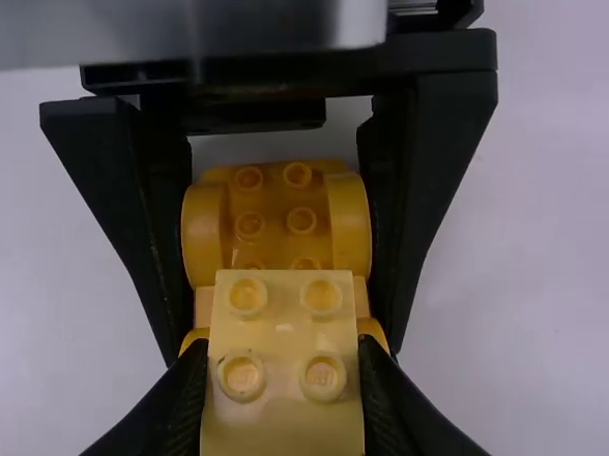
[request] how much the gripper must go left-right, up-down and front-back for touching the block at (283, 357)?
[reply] 0 mm right, 9 mm up and 8 mm back
